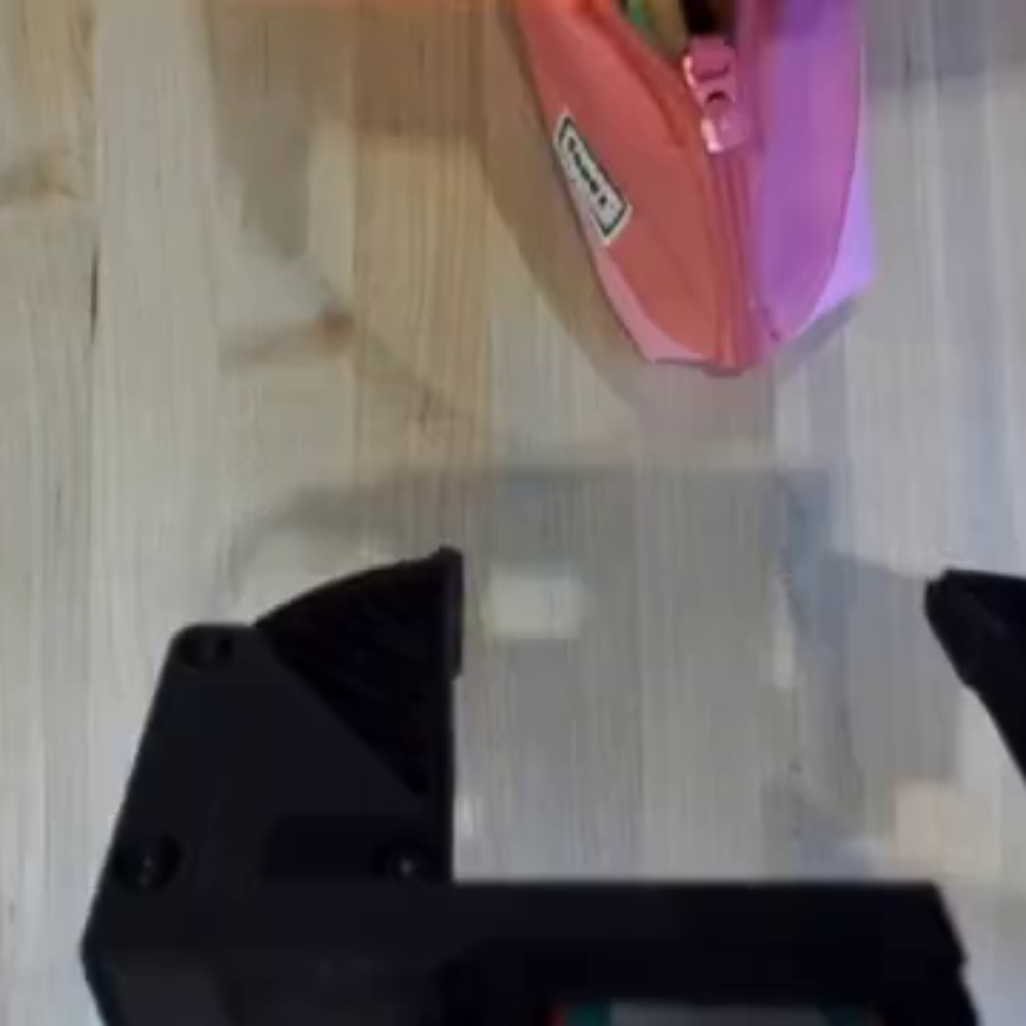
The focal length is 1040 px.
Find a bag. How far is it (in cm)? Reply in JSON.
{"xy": [711, 152], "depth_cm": 25.0}
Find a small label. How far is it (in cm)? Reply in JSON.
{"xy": [602, 200], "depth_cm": 30.1}
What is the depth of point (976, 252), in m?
0.331
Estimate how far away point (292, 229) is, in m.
0.352
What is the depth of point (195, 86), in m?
0.359
